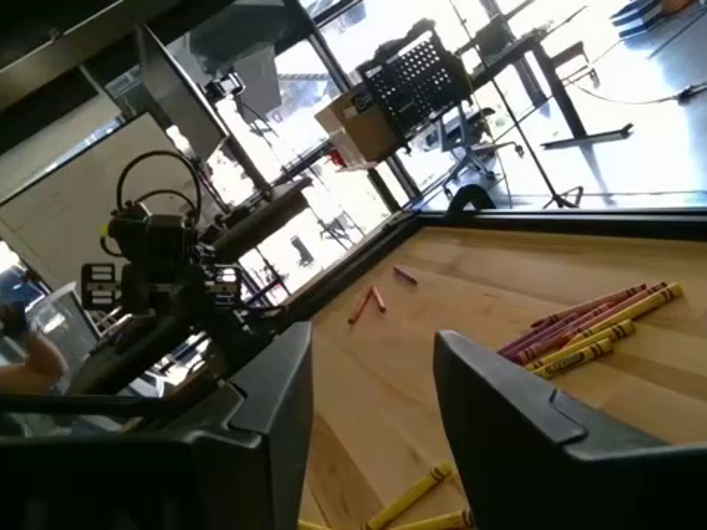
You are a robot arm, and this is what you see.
**Which side of the yellow Crayola crayon seen at x=623, y=329 do I nudge, right or left, so it ends up closer to the middle of the image?**
Right.

**Pushing the red crayon seen at x=620, y=295 rightward: does that bring it nearer the image centre?**
No.

**If this image is rotated 90 degrees clockwise, would the red crayon seen at x=620, y=295 end up above or below the gripper?**
Below.

**If the robot turns its camera a little to the left, does the yellow Crayola crayon seen at x=623, y=329 move toward the middle of the view?**
No.

